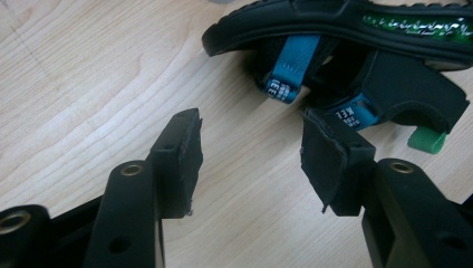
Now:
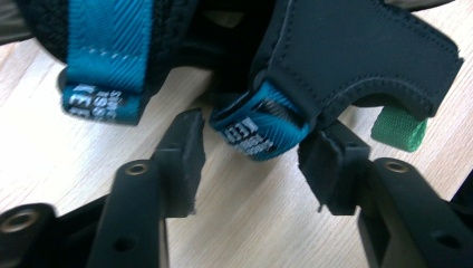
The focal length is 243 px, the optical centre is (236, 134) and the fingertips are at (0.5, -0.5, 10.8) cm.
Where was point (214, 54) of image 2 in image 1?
[319, 83]
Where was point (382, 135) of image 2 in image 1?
[415, 143]
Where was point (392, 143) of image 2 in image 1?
[421, 148]
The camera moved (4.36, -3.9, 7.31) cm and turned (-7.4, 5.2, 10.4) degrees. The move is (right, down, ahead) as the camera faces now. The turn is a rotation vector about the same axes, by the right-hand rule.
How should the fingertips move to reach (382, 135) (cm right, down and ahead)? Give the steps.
Same point in image 1: (415, 143)
Lens distortion: small
Without the rotation = (415, 143) rotated by (7.4, -5.2, -10.4) degrees = (381, 83)
Parallax in y = 83 − 135 = -52 px
Pixels from centre = 83 − 134 = -51 px
Depth = (focal length × move down − pixels from centre × move ahead) / parallax = (243 × (-3.9) − (-51) × 7.31) / (-52) = (-947.7 − (-372.81)) / (-52) = -574.89 / (-52) = 11.1 cm
Right of the camera = (x − centre x) × depth / focal length = (382 − 236) × 11.1 / 243 = 6.7 cm
Down from the camera = (y − centre y) × depth / focal length = (135 − 134) × 11.1 / 243 = 0.0 cm
From the fingertips = (right, down, depth) − fingertips = (6.7, 0.0, 11.1) − (0.5, -0.5, 10.8) = (6.2, 0.5, 0.3) cm
Between the fingers? no
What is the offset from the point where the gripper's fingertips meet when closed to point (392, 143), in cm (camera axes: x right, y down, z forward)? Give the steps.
Same point in image 1: (421, 148)
Lens distortion: small
Without the rotation = (421, 148) rotated by (7.4, -5.2, -10.4) degrees = (387, 87)
Parallax in y = 87 − 143 = -56 px
Pixels from centre = 87 − 134 = -47 px
Depth = (focal length × move down − pixels from centre × move ahead) / parallax = (243 × (-3.9) − (-47) × 7.31) / (-56) = (-947.7 − (-343.57)) / (-56) = -604.13 / (-56) = 10.8 cm
Right of the camera = (x − centre x) × depth / focal length = (392 − 236) × 10.8 / 243 = 6.9 cm
Down from the camera = (y − centre y) × depth / focal length = (143 − 134) × 10.8 / 243 = 0.4 cm
From the fingertips = (right, down, depth) − fingertips = (6.9, 0.4, 10.8) − (0.5, -0.5, 10.8) = (6.4, 0.9, 0.0) cm
Between the fingers? no
